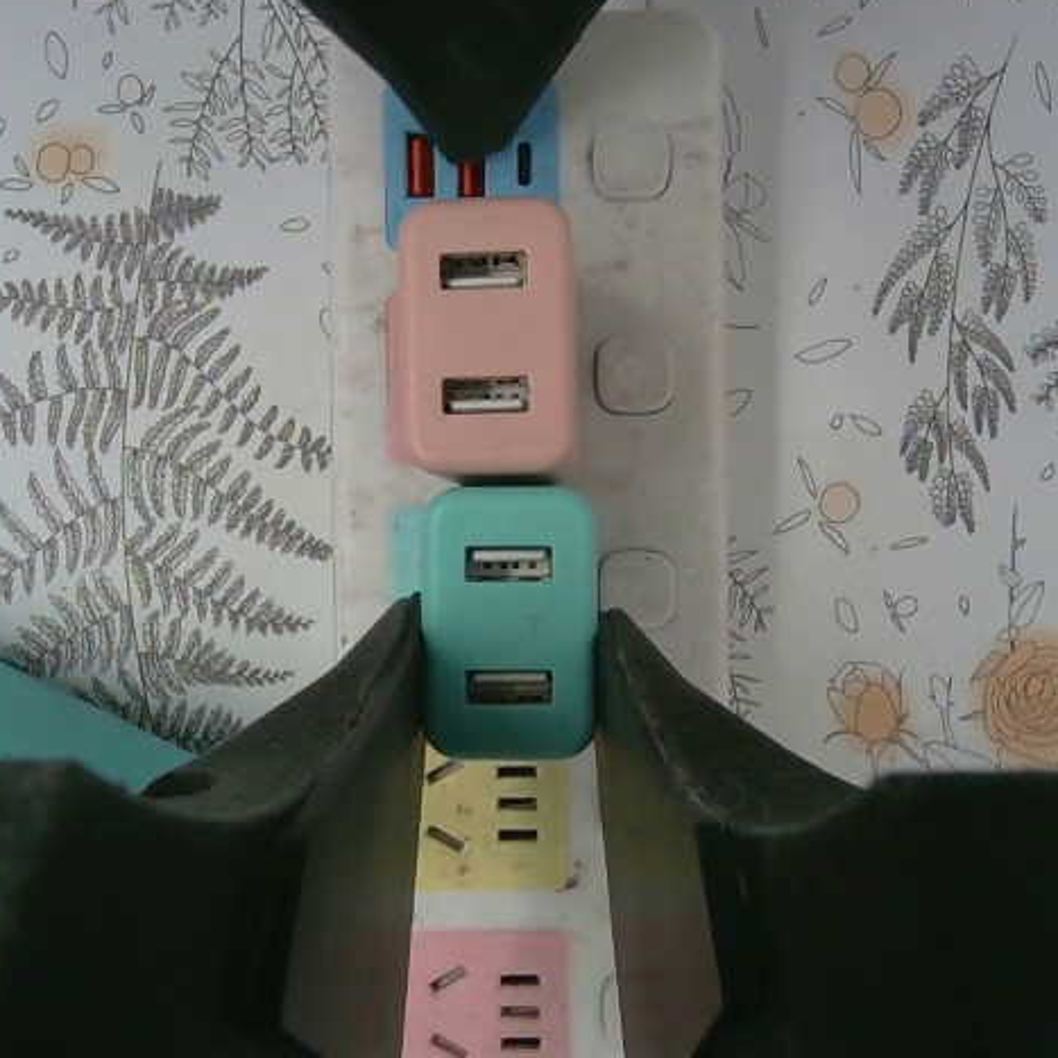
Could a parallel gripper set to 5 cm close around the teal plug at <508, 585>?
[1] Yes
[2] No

1

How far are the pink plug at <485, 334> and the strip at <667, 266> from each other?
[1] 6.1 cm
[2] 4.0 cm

1

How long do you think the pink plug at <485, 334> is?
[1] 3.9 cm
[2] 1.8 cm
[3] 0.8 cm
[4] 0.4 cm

1

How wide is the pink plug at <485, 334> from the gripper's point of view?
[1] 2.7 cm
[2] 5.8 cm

1

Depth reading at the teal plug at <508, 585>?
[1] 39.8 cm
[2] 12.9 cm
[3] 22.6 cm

2

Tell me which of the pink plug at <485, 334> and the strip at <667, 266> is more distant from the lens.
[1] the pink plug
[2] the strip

2

